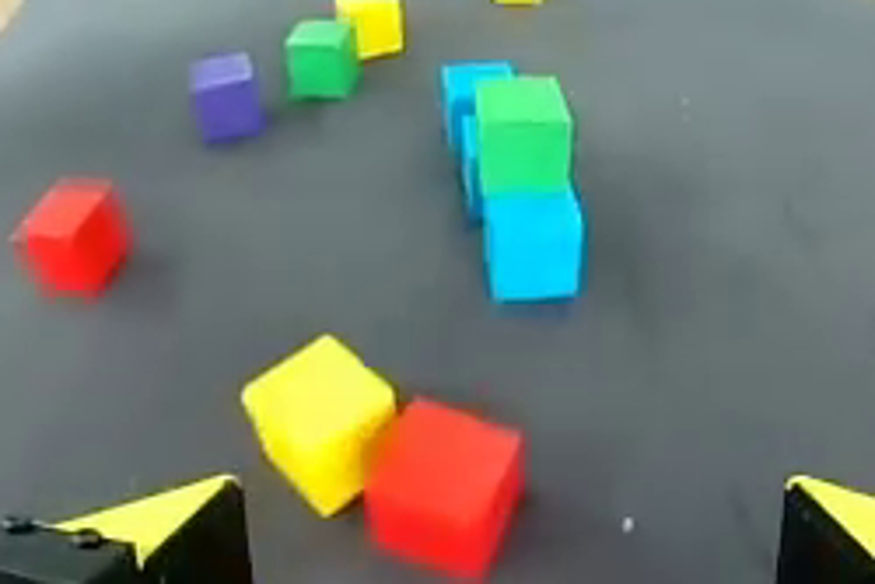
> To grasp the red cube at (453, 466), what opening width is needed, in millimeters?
approx. 33 mm
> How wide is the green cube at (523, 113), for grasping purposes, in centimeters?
approx. 3.0 cm
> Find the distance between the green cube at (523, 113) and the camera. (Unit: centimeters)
approx. 23.6 cm
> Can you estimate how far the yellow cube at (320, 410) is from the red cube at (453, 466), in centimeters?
approx. 3.8 cm
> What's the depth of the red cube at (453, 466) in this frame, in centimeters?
approx. 16.7 cm
